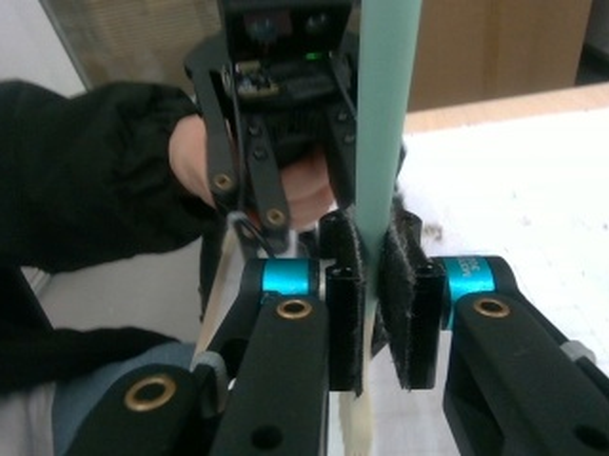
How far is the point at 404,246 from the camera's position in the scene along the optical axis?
0.09 metres

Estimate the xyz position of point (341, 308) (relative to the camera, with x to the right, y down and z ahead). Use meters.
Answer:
(0.007, 0.016, 0.082)

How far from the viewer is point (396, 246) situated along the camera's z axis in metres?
0.09

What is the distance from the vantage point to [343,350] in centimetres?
8.3

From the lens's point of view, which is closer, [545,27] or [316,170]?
[316,170]

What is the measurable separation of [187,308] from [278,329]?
1.30 m

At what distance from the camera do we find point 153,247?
32.2 cm

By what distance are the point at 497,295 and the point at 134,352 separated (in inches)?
15.31

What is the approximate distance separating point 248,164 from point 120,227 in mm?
179

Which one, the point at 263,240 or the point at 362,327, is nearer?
the point at 362,327

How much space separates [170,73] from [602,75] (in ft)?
7.58

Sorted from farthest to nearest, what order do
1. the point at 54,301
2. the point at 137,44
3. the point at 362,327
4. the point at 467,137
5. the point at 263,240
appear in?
the point at 137,44 → the point at 54,301 → the point at 467,137 → the point at 263,240 → the point at 362,327

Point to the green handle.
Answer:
(387,114)

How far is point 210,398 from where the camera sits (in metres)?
0.06

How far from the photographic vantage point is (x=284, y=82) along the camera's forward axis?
169mm

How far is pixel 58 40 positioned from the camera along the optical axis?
2225mm

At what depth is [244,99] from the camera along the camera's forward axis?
167 millimetres

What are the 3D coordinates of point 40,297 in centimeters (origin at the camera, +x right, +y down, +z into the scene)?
(-92.3, 24.4, 148.9)
